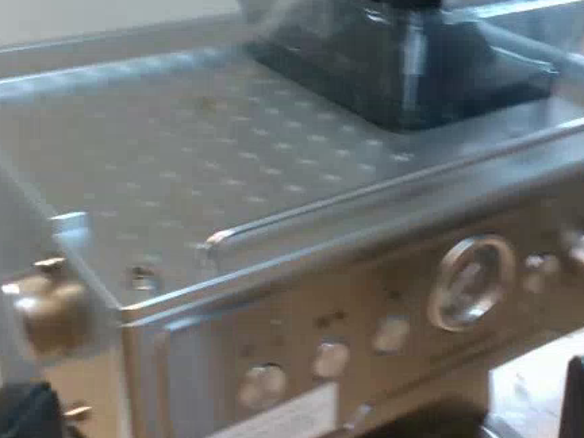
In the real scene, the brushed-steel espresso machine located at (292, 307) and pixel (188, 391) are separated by 0.045m, point to point.
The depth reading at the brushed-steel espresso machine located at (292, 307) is 0.282m.
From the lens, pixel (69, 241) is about 0.284m away.
